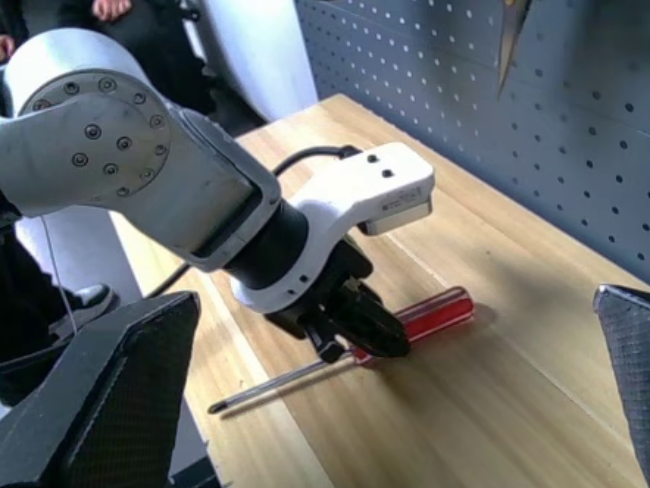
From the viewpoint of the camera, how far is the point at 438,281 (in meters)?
0.410

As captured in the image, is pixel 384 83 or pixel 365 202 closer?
pixel 365 202

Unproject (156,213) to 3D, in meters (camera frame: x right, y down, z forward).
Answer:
(-0.076, -0.014, 0.263)

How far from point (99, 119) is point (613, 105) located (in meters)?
0.296

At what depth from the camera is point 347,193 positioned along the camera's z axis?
0.316m

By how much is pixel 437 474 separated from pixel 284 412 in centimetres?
10.4

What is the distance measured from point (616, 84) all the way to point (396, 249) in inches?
7.39

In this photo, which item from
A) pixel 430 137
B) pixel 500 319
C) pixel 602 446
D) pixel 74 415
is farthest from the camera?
pixel 430 137

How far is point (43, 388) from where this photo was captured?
0.227 ft

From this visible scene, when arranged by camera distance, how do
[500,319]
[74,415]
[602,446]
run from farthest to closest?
[500,319], [602,446], [74,415]

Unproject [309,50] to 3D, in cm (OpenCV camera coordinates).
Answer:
(-2.1, -25.3, 76.4)

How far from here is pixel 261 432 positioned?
13.78 inches

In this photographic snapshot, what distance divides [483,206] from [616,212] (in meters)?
0.102

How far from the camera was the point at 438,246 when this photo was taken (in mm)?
438

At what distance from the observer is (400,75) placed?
580 mm

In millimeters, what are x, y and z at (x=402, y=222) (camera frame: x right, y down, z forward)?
(44, -13, 335)

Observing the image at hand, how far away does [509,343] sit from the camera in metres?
0.357

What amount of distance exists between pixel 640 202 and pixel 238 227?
265mm

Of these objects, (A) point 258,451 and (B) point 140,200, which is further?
(A) point 258,451

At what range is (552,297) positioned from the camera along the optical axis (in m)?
0.374

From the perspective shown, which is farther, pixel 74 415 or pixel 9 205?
pixel 9 205

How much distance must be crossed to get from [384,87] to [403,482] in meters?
0.438

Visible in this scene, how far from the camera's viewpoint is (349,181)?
0.323m
